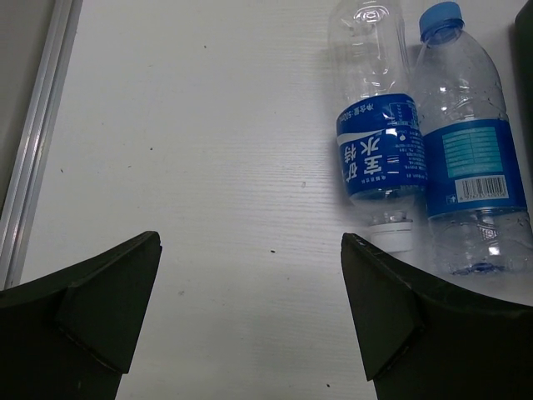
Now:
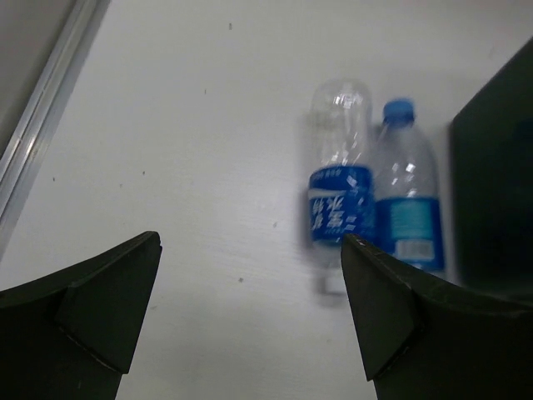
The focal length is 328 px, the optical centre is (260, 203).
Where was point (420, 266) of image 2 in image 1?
[489, 209]
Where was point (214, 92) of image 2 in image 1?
[214, 44]
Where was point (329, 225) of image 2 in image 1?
[366, 174]
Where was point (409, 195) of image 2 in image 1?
[465, 122]
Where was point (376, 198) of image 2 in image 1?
[422, 132]
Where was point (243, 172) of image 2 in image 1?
[259, 129]
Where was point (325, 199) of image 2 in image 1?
[357, 144]
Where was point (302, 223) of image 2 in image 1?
[336, 178]
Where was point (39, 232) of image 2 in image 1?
[56, 228]
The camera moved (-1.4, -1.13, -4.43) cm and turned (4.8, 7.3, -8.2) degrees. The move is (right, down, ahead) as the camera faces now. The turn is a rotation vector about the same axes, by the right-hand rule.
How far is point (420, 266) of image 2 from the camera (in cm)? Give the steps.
Same point in image 1: (489, 209)
Lens distortion: small
With the camera's turn undone = (489, 209) rotated by (-4.8, -7.3, 8.2) degrees = (429, 263)
Disparity in x = 429 - 420 = 9 px, too small to triangulate
Depth by eye ~ 27.6 cm
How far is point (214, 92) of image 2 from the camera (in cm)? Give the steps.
Same point in image 1: (214, 44)
Lens distortion: small
With the camera's turn undone = (214, 44) rotated by (-4.8, -7.3, 8.2) degrees = (194, 66)
Disparity in y = 66 - 92 = -26 px
Pixels from centre = 66 - 203 = -137 px
Depth = (focal length * move down - pixels from centre * move ahead) / disparity = (328 * (-1.13) - (-137) * (-4.43)) / (-26) = (-370.64 - 606.91) / (-26) = -977.55 / (-26) = 37.6 cm
